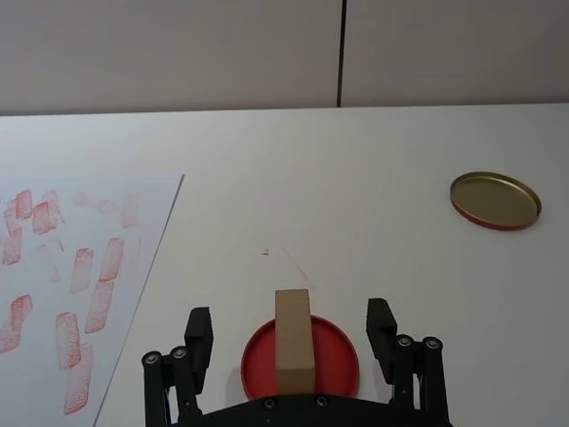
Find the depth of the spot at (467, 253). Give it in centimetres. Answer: about 27.5 centimetres
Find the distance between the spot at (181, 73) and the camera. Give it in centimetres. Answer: about 39.6 centimetres
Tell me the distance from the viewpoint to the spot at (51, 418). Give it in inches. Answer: about 8.1 inches
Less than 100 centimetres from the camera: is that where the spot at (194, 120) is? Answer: yes
